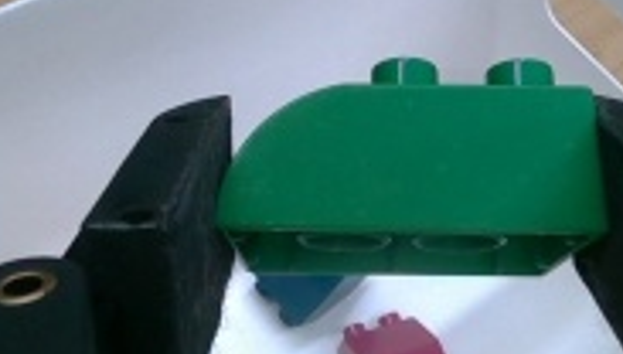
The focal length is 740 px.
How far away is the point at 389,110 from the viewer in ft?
0.317

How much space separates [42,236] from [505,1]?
0.218 meters

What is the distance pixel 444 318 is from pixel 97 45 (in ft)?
0.615

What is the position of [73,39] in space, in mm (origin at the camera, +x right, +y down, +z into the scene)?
(-73, -42, 225)

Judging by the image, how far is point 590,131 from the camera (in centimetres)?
9.4

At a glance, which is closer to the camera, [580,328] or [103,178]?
[103,178]

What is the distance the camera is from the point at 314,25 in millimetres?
300

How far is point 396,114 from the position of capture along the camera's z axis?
0.096 meters

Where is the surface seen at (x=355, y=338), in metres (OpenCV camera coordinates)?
(0.018, 0.063, 0.297)

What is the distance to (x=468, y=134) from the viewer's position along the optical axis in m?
0.094

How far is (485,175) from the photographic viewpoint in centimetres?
9.2

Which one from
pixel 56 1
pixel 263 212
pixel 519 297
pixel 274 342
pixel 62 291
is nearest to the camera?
pixel 62 291

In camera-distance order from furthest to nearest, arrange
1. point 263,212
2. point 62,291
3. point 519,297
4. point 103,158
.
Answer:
point 519,297 → point 103,158 → point 263,212 → point 62,291

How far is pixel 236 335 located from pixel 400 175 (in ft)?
0.764

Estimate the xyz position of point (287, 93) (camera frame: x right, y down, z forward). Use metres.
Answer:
(-0.010, -0.037, 0.327)

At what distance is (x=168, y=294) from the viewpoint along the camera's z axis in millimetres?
74

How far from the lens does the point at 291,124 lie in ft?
0.317

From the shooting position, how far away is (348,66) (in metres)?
0.341

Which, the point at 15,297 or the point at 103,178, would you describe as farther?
the point at 103,178

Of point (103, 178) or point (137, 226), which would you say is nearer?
point (137, 226)

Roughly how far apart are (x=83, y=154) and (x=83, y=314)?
21.6 centimetres

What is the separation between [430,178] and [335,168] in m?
0.012
